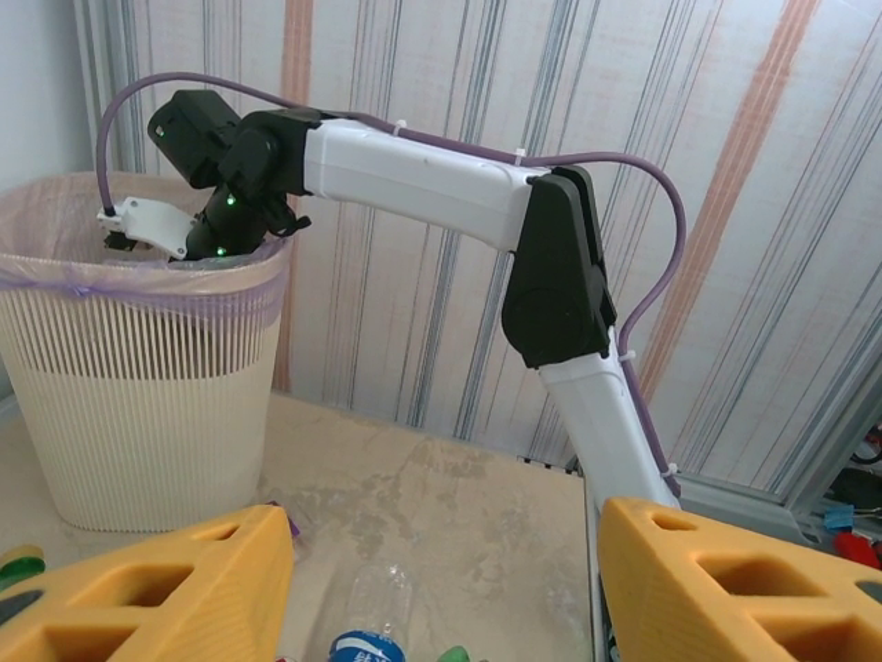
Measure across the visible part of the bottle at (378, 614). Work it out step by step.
Physical size ≈ 5.2 cm
Edge pixels: (347, 610), (408, 618)
Apparent size = √((408 − 347)² + (618 − 610)²) = 62 px
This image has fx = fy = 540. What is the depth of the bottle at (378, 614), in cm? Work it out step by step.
Distance = focal length × physical size / apparent size = 540 × 5.2 / 62 = 45.3 cm
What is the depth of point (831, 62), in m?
0.541
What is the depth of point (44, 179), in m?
0.514
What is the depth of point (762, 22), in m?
0.538
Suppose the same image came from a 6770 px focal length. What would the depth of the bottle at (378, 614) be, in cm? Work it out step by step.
Distance = focal length × physical size / apparent size = 6770 × 5.2 / 62 = 567.8 cm
